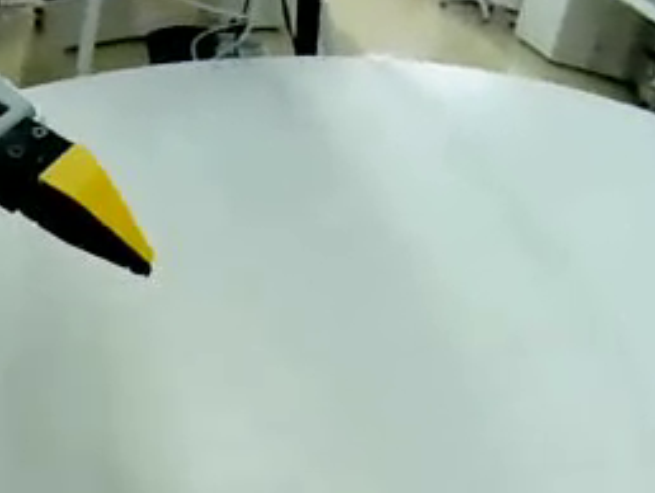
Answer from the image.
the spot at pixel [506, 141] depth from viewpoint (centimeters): 53.6
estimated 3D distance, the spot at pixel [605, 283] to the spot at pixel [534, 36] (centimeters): 318.5
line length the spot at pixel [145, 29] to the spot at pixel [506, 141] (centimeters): 243.6
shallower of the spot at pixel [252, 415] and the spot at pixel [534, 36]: spot at pixel [252, 415]
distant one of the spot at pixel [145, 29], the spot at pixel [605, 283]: spot at pixel [145, 29]
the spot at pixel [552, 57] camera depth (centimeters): 297.3
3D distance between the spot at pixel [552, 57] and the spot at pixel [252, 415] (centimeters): 334.3
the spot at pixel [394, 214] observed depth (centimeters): 40.0
